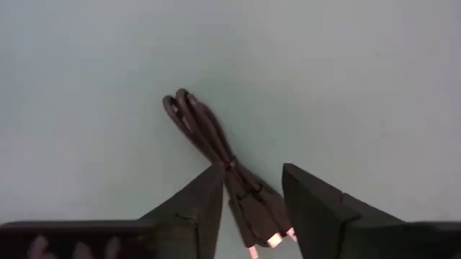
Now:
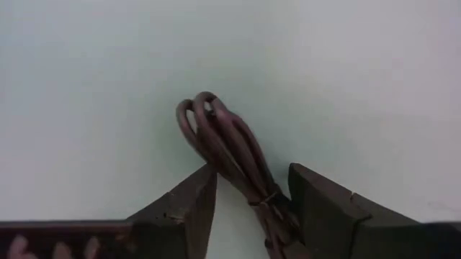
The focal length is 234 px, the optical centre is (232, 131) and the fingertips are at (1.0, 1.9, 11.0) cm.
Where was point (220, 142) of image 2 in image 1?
[194, 123]
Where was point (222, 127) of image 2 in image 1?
[193, 110]
